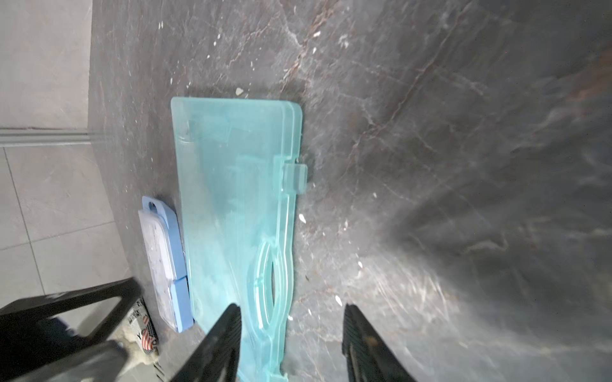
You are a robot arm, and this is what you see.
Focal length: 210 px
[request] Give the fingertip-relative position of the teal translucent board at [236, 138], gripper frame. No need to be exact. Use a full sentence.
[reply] Expressed in the hand's own frame, the displacement to the teal translucent board is 0.05 m left, 0.05 m up and 0.11 m forward.
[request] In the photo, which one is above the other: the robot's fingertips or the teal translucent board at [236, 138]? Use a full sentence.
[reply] The teal translucent board at [236, 138] appears above the robot's fingertips in the photo.
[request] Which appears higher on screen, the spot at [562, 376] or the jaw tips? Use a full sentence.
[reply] The jaw tips are higher in the image.
